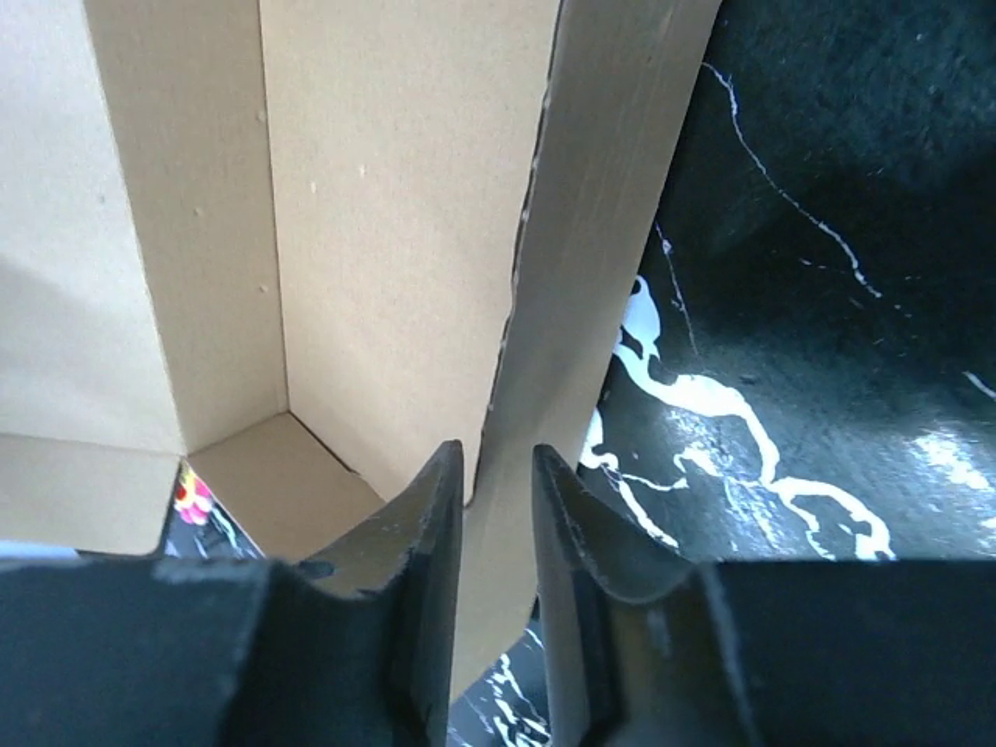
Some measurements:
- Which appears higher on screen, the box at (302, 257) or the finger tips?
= The box at (302, 257).
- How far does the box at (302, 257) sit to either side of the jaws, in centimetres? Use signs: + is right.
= -8.7
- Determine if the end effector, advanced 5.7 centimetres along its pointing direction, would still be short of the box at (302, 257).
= Yes.
